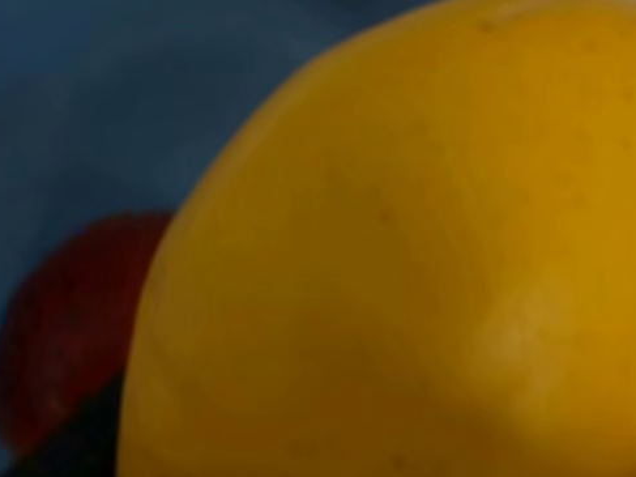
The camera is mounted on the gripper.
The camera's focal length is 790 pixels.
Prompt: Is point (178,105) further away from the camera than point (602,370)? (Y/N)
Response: Y

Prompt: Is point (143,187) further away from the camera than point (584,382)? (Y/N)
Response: Y

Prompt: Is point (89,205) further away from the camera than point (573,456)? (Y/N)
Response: Y

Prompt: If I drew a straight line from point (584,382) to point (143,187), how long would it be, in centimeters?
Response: 16.3

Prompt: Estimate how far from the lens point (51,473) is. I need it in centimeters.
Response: 9.4

